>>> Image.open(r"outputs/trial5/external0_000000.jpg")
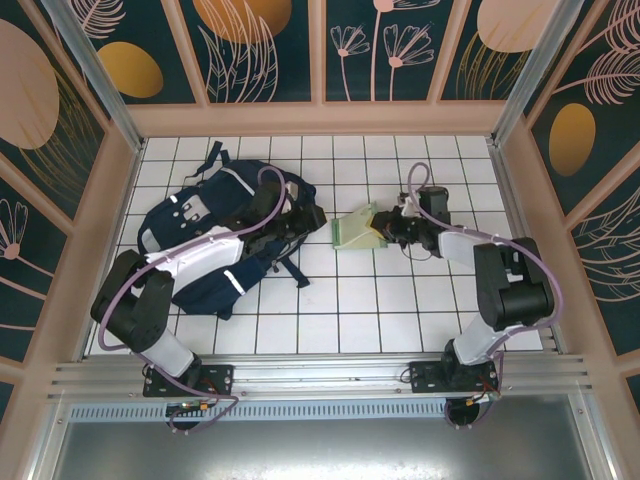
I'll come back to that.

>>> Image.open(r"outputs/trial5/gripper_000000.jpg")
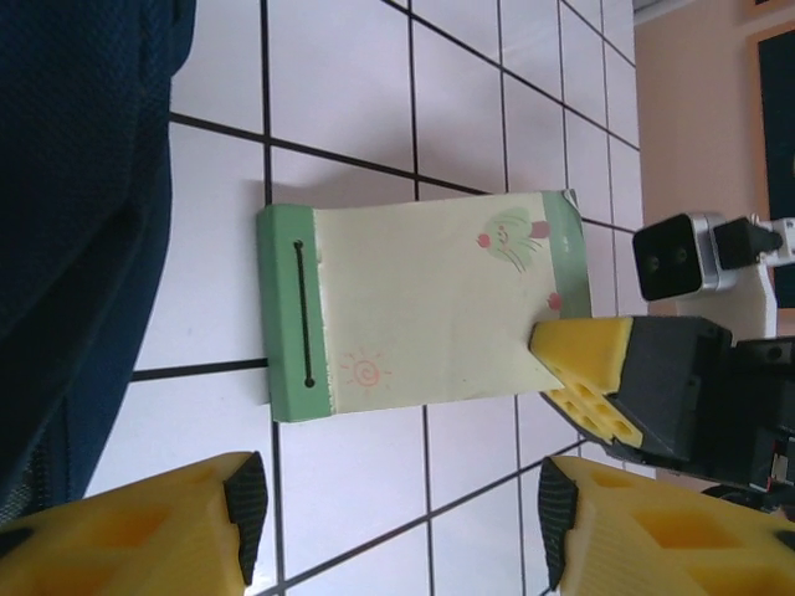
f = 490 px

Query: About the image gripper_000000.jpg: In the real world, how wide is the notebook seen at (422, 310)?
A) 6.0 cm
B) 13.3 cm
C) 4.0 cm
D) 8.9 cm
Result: D
